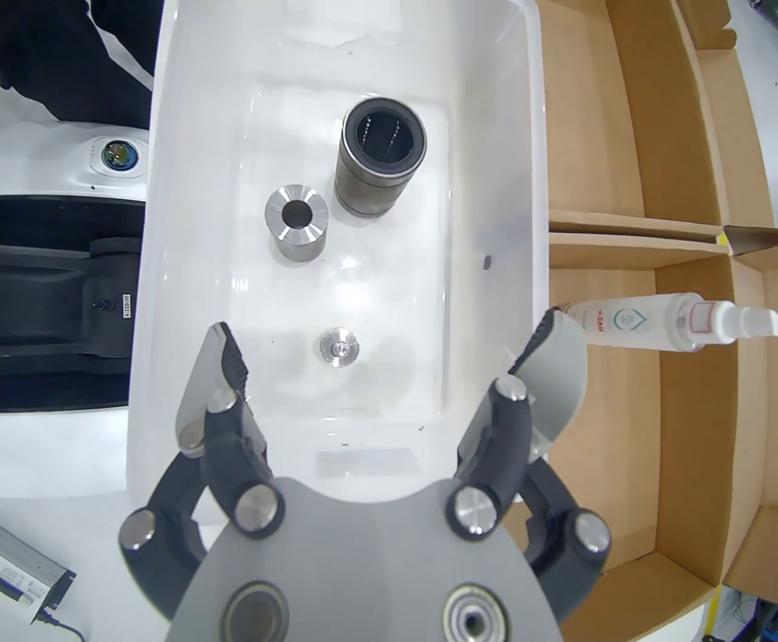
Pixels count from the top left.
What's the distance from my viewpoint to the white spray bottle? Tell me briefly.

From the lens, the white spray bottle is about 7.2 in away.

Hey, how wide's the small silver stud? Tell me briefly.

A grasp on the small silver stud requires a jaw opening of about 1.2 in.

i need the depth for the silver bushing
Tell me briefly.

The estimated depth of the silver bushing from the camera is 7.2 in.

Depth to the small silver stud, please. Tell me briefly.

From the lens, the small silver stud is about 9.0 in away.

